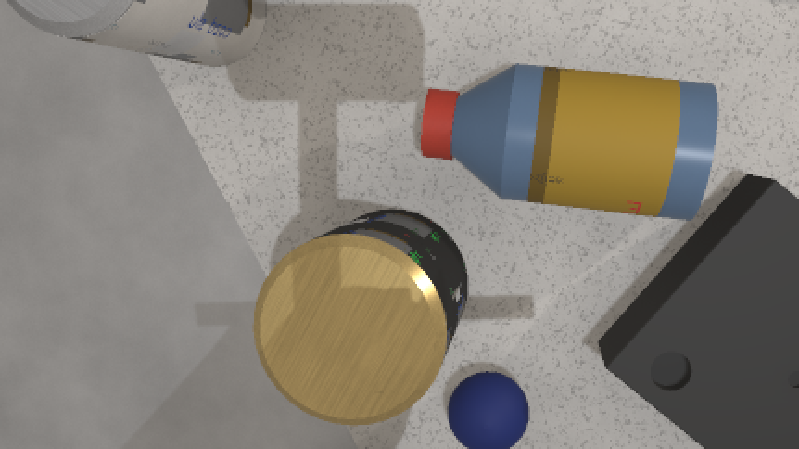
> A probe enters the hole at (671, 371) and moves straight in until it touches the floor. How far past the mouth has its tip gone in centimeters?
0.8 cm
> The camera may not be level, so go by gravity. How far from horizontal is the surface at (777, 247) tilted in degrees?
0°
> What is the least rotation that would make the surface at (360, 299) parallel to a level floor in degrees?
0°
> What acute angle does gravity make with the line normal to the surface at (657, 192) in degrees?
37°
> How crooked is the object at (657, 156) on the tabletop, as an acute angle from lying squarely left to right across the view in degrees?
6°
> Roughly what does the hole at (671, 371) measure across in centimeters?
1.8 cm
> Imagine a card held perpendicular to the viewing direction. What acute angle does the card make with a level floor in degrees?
11°
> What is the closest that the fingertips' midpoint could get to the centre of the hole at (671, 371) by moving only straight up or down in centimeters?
7.7 cm
